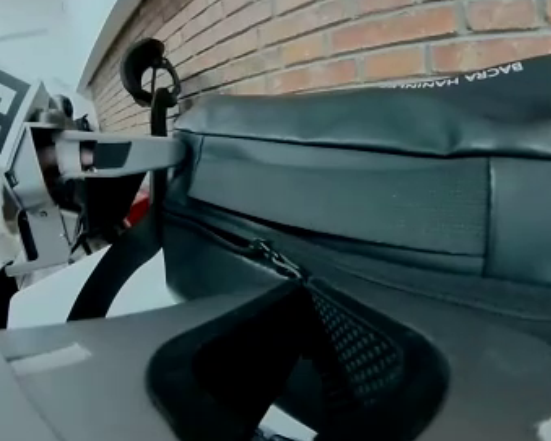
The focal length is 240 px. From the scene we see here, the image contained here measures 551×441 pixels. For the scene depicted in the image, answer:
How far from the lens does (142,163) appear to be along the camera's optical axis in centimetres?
17.9

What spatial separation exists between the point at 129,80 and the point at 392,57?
0.581 meters

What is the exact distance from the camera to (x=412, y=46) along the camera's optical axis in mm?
281

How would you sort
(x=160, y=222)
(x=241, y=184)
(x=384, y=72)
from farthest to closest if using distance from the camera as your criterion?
(x=384, y=72)
(x=160, y=222)
(x=241, y=184)

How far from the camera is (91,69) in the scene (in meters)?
1.386

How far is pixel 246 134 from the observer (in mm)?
153

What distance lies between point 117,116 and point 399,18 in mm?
1823

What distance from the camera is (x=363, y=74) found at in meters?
0.360

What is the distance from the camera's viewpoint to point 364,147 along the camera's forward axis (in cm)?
10.8

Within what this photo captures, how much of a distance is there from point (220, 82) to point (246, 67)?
0.409 feet

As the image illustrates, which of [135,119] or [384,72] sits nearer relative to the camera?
[384,72]

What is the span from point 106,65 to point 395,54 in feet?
6.130

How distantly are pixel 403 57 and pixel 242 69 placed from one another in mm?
405

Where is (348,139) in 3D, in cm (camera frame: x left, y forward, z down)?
(-3.6, 11.2, -4.0)

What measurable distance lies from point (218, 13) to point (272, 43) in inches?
8.93

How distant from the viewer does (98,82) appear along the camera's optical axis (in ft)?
5.251

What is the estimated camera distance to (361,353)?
0.077 m

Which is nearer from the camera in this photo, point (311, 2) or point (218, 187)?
point (218, 187)

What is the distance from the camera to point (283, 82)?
0.482 meters

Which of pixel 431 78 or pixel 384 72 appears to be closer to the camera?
pixel 431 78

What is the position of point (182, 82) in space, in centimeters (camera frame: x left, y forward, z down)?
(34.3, 75.3, -46.6)

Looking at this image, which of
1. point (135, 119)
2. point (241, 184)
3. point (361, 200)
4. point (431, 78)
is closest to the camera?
point (361, 200)

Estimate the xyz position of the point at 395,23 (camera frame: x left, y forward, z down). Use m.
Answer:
(-0.189, 0.277, -0.309)
